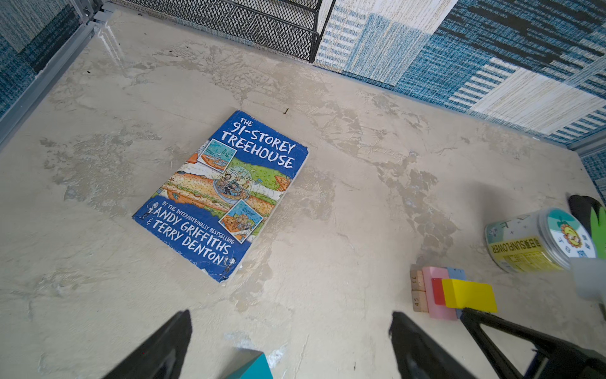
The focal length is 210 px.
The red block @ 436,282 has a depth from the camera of 27.7 cm.
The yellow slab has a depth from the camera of 25.4 cm.
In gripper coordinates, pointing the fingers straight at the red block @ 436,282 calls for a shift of 19.3 cm to the right and 14.4 cm down.
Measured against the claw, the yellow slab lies right.
